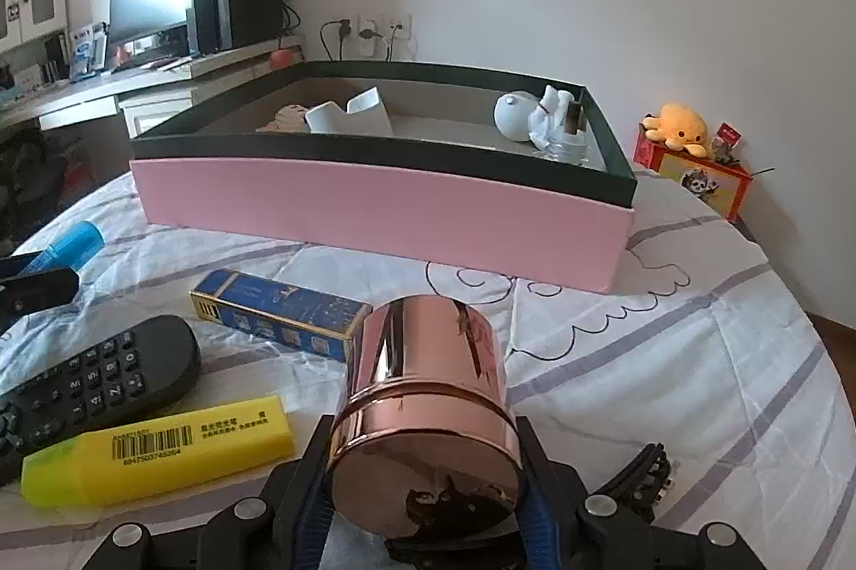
Question: If this image were shown on a transparent display and viewed from its back, is the remote control at [69, 400] to the left or right of the copper canister at [430, 400]? Format: JSON
Answer: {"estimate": "right"}

Question: If the yellow highlighter at [160, 452] is dragged toward the copper canister at [430, 400], which side of the yellow highlighter at [160, 452] leads, left or right? Format: JSON
Answer: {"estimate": "right"}

